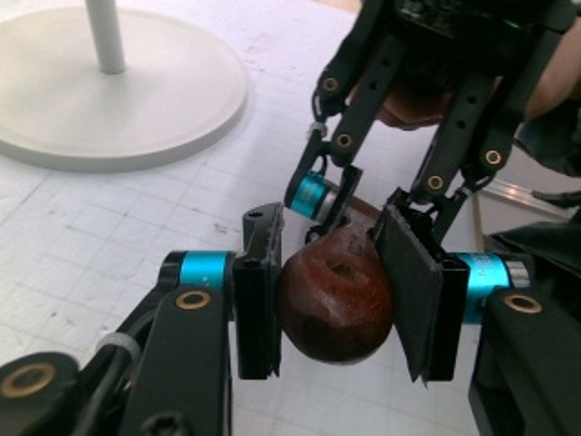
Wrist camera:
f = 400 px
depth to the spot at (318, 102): 6 in
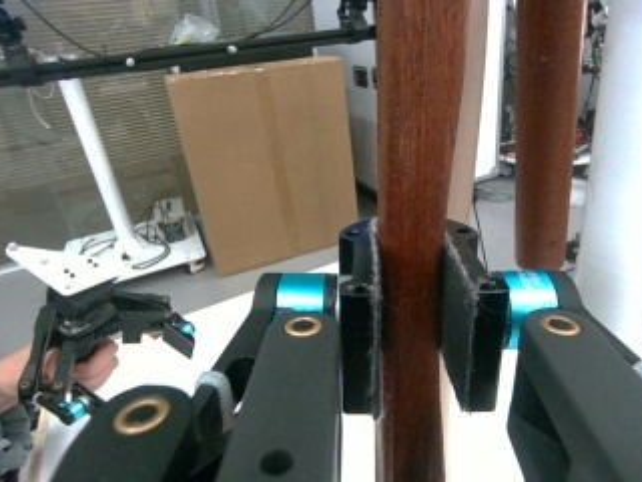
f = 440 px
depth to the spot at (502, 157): 107 in
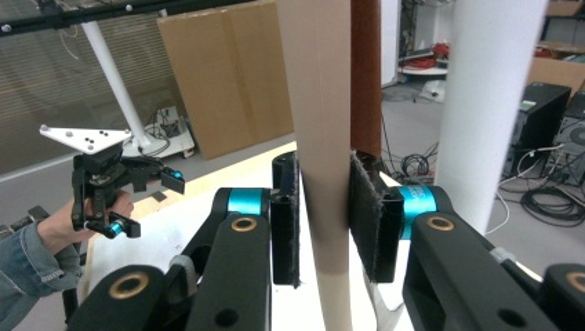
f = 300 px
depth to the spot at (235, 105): 78 in
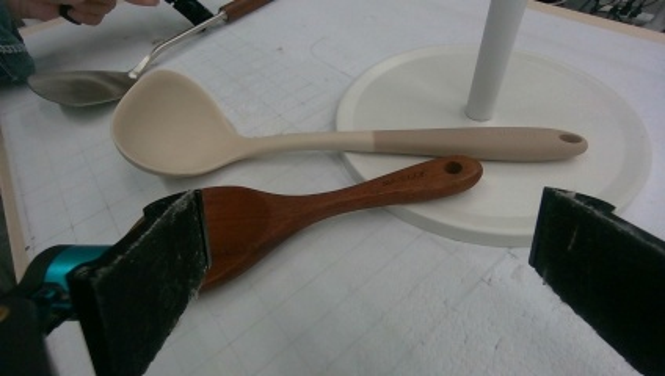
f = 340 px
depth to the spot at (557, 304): 7 in
